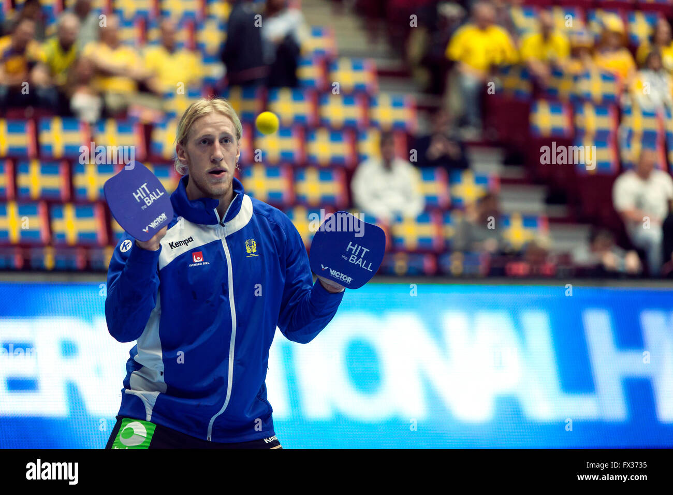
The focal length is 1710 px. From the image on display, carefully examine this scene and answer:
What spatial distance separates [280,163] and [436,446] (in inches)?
230

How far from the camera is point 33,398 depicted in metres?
9.69

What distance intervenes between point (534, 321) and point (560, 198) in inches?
258

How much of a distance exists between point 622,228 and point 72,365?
7401 mm

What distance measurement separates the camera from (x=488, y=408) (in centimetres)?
1035

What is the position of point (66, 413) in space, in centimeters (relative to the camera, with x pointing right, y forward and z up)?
(-152, 962, -93)

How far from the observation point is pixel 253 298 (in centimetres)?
593

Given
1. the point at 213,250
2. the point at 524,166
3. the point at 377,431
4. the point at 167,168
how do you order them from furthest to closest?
the point at 524,166 → the point at 167,168 → the point at 377,431 → the point at 213,250

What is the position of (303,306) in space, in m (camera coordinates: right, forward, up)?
(-0.12, 6.11, -0.21)

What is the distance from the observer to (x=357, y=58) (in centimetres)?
1908

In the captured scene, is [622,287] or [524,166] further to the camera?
[524,166]

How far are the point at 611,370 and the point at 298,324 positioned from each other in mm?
5054

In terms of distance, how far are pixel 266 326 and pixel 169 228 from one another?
488 mm

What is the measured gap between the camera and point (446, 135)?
16.0 m

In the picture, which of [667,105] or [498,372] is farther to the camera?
[667,105]

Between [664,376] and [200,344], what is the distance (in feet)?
19.1

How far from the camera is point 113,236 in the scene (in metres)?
13.7

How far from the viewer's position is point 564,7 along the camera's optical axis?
752 inches

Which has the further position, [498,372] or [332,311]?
[498,372]

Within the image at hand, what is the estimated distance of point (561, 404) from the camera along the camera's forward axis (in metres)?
10.5

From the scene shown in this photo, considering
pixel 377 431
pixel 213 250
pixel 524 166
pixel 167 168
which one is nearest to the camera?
pixel 213 250

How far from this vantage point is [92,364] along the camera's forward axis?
9.80 metres

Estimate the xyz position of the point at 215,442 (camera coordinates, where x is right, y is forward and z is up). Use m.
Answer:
(-0.41, 5.84, -0.66)
